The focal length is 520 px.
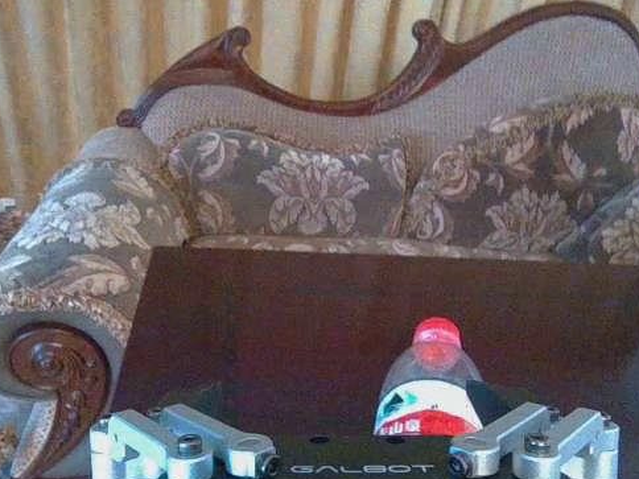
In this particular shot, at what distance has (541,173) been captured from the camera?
4.984 feet

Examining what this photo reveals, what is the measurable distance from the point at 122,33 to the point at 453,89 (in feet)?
3.992

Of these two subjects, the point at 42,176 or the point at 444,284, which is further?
the point at 42,176

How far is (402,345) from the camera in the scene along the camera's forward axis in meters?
0.412

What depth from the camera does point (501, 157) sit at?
1506mm

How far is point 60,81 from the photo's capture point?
2010mm

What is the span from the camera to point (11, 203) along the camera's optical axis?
7.039 feet

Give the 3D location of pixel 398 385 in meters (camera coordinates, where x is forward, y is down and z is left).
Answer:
(0.289, 0.083, -0.044)

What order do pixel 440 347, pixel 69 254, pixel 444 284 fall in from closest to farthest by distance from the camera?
pixel 440 347 → pixel 444 284 → pixel 69 254

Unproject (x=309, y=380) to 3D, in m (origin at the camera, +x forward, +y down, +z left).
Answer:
(0.363, 0.100, 0.007)

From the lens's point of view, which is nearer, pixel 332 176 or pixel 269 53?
pixel 332 176

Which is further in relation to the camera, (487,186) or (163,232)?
(487,186)

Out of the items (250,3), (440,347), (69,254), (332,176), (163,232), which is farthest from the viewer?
(250,3)

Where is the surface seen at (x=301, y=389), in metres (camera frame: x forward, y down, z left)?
(0.353, 0.104, 0.012)

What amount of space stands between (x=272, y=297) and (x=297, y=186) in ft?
3.281

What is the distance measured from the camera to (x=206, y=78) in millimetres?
1533

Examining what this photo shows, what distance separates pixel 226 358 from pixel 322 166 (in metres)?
1.135

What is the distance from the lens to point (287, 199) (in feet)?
4.653

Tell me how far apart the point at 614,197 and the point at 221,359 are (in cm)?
140.0

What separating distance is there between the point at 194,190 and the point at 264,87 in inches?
17.48

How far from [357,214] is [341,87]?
2.871 feet

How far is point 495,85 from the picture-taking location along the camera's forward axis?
1641mm

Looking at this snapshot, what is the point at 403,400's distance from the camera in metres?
0.272
